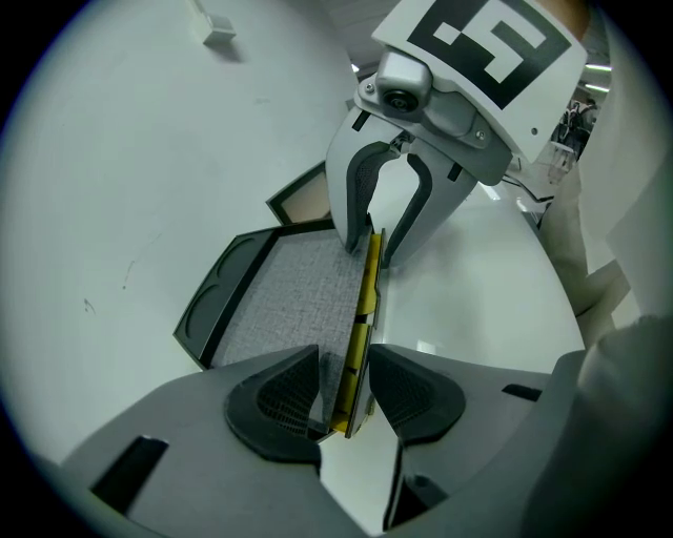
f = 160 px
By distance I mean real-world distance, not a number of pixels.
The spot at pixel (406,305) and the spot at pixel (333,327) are 0.092 meters apart.
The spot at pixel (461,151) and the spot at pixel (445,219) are 0.049 meters apart.
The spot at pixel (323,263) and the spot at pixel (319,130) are 0.725 meters apart.
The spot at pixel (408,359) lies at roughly 0.067 meters from the camera.
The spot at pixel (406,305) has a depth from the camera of 0.167 meters.
